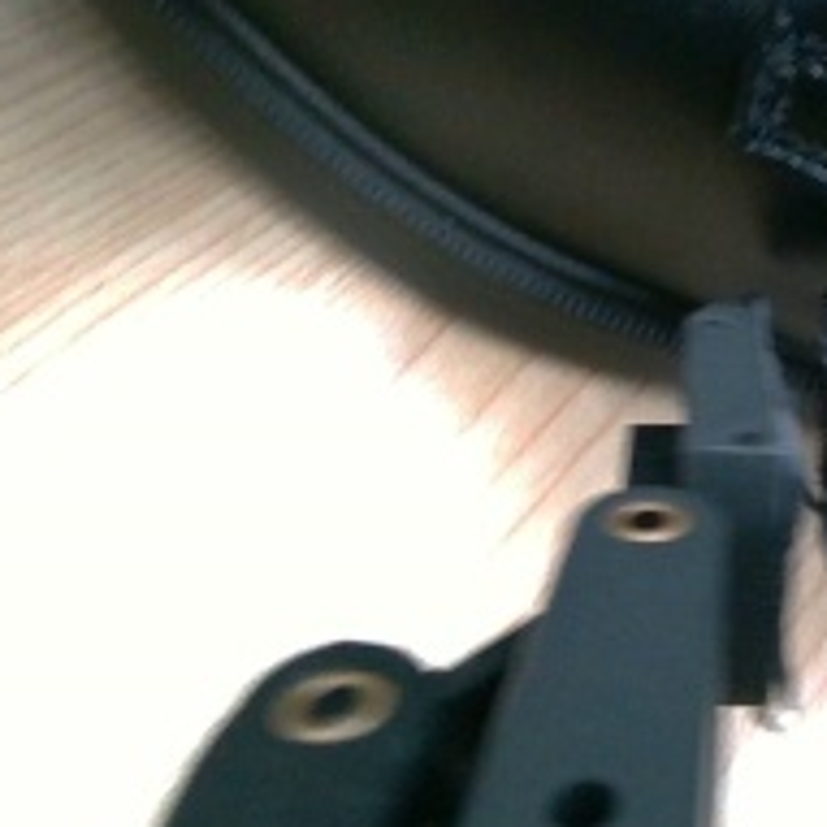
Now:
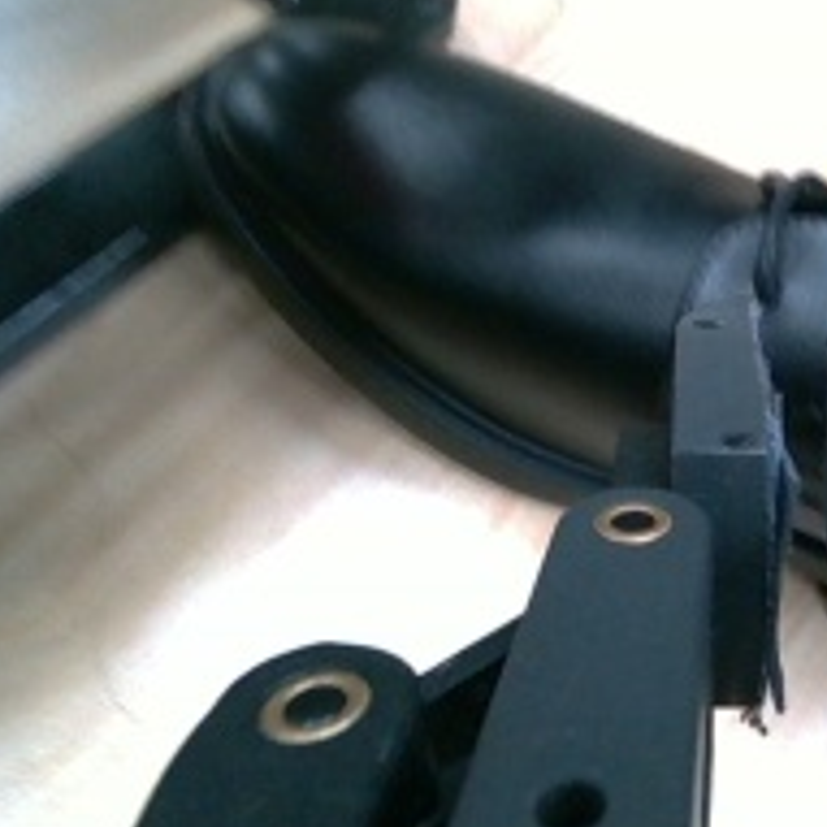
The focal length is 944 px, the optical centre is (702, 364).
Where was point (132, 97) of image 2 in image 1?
out of view
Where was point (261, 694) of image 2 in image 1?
on the gripper
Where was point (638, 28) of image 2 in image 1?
out of view
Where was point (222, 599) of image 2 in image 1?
out of view
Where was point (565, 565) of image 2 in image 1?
on the gripper
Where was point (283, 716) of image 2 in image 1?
on the gripper
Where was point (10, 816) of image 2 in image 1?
out of view
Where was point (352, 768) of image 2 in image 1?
on the gripper
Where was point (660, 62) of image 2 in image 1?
out of view
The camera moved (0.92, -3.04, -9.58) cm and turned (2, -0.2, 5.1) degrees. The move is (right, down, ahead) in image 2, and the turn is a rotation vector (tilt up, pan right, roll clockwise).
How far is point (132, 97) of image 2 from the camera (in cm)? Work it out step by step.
In image 1: out of view, so can't triangulate
Estimated depth: about 23.9 cm
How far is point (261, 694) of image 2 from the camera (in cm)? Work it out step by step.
In image 1: it moves with the camera, so can't triangulate
Estimated depth: about 5.9 cm
